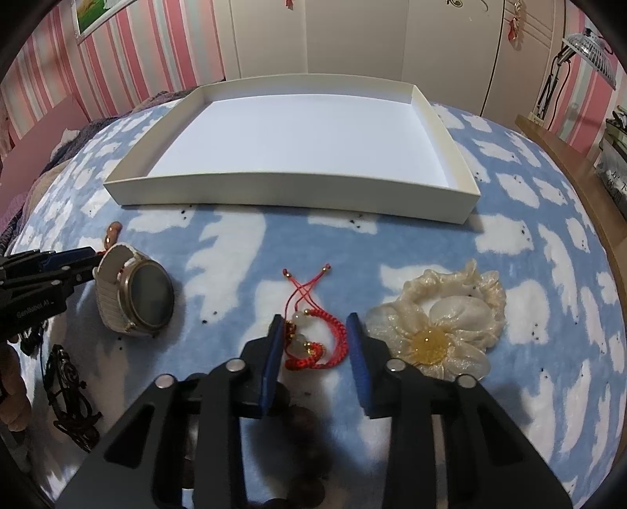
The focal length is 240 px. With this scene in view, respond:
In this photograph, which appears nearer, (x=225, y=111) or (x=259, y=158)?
(x=259, y=158)

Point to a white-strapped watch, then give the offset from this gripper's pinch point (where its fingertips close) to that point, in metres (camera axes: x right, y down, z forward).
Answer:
(135,296), offset (-0.098, -0.015, -0.026)

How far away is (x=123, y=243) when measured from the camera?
0.127 metres

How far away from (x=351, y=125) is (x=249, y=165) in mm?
122

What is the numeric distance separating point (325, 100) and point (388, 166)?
0.160 metres

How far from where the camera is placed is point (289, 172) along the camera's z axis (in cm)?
14.1

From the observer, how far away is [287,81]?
0.272 metres

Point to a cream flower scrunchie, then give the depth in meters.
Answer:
[447, 317], 0.099 meters

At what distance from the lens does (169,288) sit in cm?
13.3

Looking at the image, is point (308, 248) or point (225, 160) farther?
point (225, 160)

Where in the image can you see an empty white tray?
(282,188)

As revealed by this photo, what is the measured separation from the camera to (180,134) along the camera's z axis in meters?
0.251

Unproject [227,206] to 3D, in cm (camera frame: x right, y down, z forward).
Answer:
(-6.6, -3.9, 17.5)

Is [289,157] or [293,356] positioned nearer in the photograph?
[293,356]

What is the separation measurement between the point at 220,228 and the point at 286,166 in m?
0.080

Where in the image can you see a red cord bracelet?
(313, 336)

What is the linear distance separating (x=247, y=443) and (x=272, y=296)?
0.279 ft

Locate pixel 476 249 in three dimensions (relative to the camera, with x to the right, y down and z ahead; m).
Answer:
(0.119, -0.006, 0.149)

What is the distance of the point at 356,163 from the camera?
19.8 cm

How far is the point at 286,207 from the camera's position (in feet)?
0.566

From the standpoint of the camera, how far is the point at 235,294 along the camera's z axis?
13.7cm
